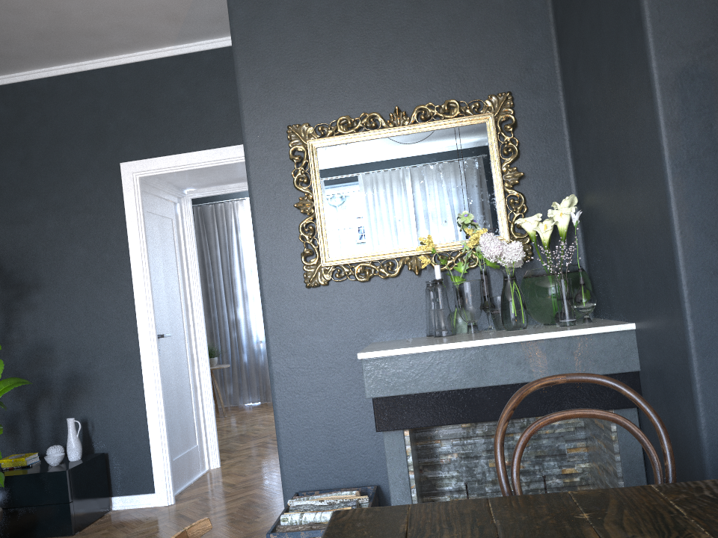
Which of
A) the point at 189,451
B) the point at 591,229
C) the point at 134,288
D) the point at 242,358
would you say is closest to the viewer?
the point at 591,229

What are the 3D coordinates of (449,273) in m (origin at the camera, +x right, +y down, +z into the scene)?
(0.42, 0.02, 3.04)

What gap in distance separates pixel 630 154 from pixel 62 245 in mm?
3687

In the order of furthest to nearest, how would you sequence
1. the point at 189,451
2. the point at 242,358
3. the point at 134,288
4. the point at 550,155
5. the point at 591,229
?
1. the point at 242,358
2. the point at 189,451
3. the point at 134,288
4. the point at 550,155
5. the point at 591,229

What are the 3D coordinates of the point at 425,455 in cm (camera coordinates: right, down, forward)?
(30, 84, 297)

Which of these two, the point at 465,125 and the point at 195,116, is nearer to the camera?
the point at 465,125

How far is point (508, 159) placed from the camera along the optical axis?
9.84 ft

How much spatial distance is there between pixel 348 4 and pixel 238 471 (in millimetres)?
3476

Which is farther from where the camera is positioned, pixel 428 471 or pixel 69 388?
pixel 69 388

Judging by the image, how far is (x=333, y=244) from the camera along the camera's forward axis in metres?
3.09

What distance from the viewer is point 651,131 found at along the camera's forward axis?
1.97 metres

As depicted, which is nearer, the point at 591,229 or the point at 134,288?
the point at 591,229

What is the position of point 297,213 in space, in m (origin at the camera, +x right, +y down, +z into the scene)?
(-0.29, -0.26, 3.13)

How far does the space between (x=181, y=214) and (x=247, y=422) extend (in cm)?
299

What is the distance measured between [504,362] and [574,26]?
1384mm

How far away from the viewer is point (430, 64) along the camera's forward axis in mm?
3090

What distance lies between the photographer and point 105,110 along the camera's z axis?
4.47 m

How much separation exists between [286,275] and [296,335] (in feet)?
0.95

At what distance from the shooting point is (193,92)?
4.41 metres

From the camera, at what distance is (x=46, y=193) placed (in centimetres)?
449

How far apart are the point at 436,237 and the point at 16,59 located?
313 cm

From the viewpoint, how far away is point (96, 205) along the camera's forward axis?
4451 millimetres

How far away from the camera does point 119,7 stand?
3.80m
